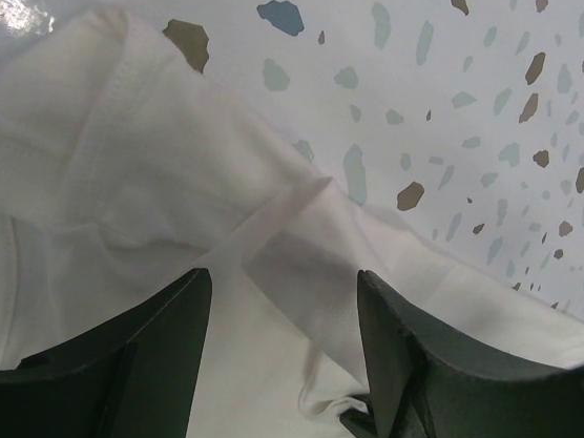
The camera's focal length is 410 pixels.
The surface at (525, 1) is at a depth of 211mm.
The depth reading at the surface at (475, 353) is 75mm.
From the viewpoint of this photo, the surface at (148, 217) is 147mm away.
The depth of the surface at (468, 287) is 261mm.
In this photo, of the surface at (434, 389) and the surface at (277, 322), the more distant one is the surface at (277, 322).
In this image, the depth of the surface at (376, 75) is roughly 180mm.
